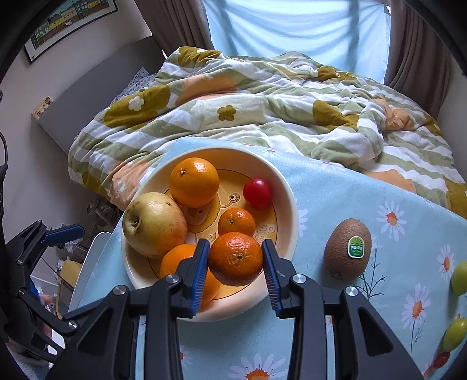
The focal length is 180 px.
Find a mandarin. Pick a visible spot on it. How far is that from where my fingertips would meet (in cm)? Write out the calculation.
Where the fingertips would meet: at (235, 249), depth ~ 12.9 cm
Mandarin: at (235, 259), depth ~ 10.1 cm
Ahead = object depth - fingertip depth = 10.1 - 12.9 = -2.8 cm
Right of the fingertips ~ 0.0 cm
Down from the fingertips ~ -0.2 cm
Total distance = sqrt(ahead**2 + right**2 + down**2) = sqrt((-2.8)**2 + 0.0**2 + (-0.2)**2) = 2.8 cm
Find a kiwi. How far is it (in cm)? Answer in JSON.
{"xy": [347, 248], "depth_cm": 13.2}
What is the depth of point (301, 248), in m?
0.176
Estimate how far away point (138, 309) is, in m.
0.062
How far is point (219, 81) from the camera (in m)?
0.628
